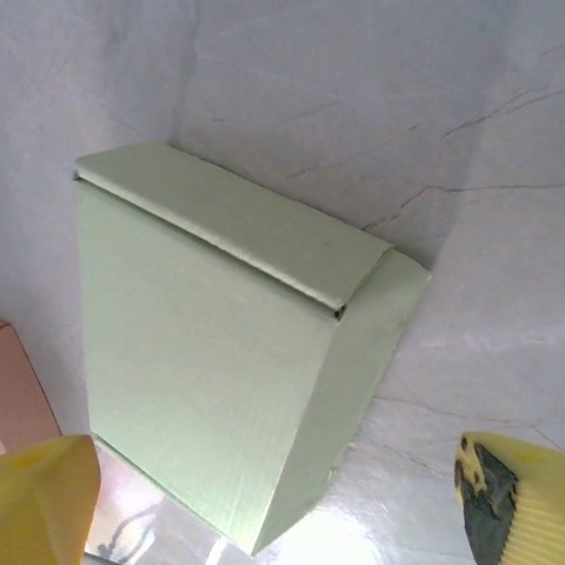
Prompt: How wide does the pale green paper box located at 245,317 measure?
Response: Roughly 11.9 centimetres

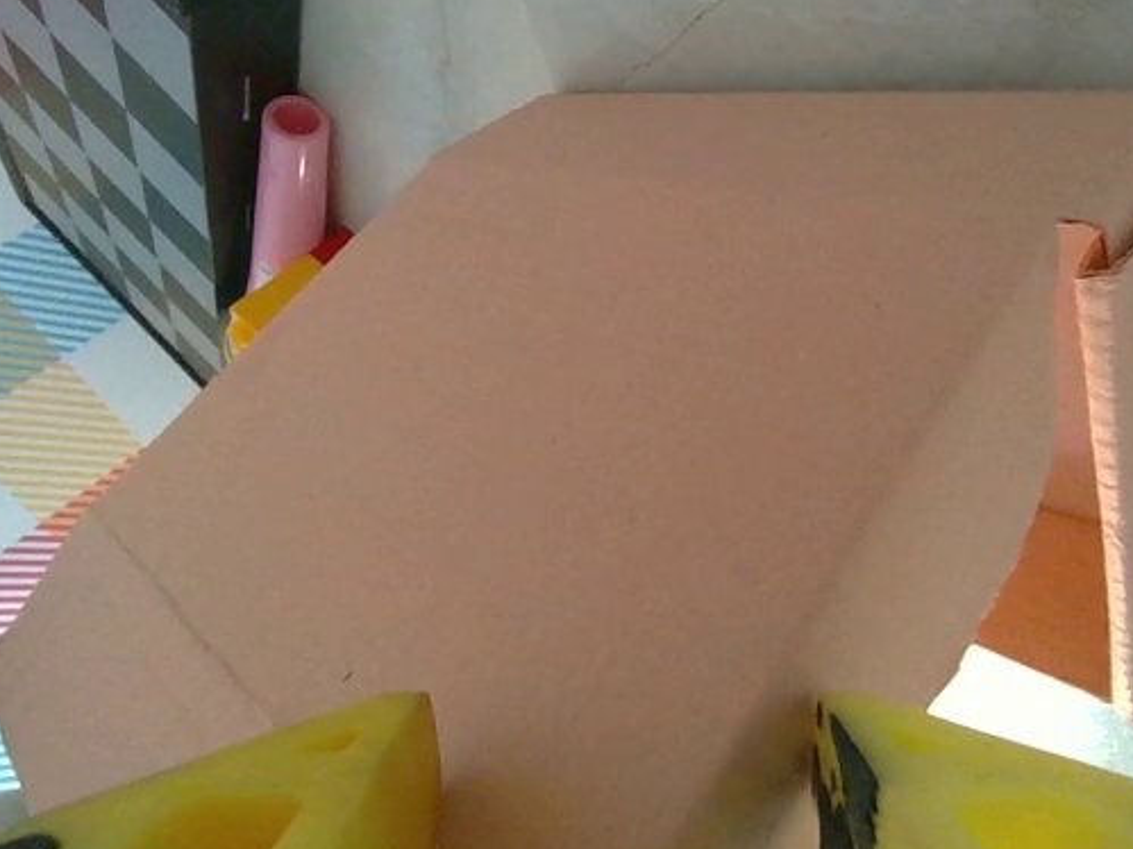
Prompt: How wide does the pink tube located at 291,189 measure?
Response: Roughly 2.4 centimetres

